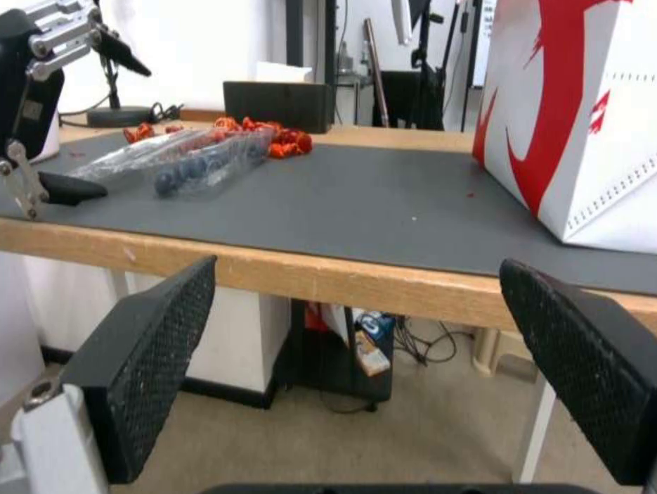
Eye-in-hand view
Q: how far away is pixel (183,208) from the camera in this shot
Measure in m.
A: 0.335 m.
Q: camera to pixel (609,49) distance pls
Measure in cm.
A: 23.1 cm.
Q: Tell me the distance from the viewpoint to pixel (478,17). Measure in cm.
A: 227.6 cm.
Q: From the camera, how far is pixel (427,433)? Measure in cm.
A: 115.0 cm.
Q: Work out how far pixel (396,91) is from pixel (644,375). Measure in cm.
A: 282.0 cm.
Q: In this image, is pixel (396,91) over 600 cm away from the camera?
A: No.
